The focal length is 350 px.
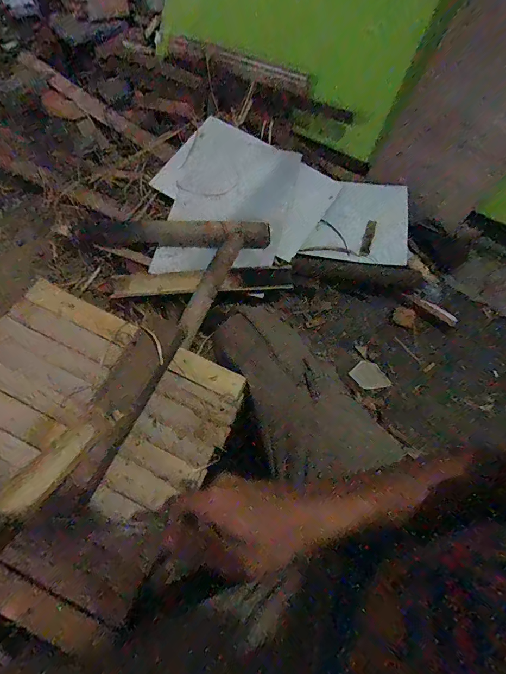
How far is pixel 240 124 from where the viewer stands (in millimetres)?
1110

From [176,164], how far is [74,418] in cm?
85.1

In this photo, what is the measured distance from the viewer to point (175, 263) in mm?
958

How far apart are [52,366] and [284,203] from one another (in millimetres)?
778

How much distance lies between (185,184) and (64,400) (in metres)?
0.783

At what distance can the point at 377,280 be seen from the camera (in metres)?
0.912

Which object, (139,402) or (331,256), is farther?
(331,256)

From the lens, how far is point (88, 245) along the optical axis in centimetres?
103.5

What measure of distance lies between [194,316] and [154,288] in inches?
5.33

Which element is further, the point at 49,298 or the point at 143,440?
the point at 49,298

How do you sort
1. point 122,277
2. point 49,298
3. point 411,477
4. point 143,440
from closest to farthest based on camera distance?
point 411,477 < point 143,440 < point 49,298 < point 122,277

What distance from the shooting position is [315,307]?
3.197 ft

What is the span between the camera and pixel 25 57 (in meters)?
1.238

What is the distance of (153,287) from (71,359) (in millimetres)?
452

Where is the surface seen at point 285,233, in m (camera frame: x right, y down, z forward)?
(0.094, -0.303, 1.010)

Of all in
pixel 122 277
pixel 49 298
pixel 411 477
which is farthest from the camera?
pixel 122 277

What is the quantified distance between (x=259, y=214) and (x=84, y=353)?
69.5cm

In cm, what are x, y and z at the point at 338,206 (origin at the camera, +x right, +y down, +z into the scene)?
(25.8, -39.4, 104.5)

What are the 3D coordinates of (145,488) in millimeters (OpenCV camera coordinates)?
(-136, 193, 440)

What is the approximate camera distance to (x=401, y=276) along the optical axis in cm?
89.6

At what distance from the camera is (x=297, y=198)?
1.022 meters

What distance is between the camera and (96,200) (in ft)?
3.656

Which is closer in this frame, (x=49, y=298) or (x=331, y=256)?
(x=49, y=298)
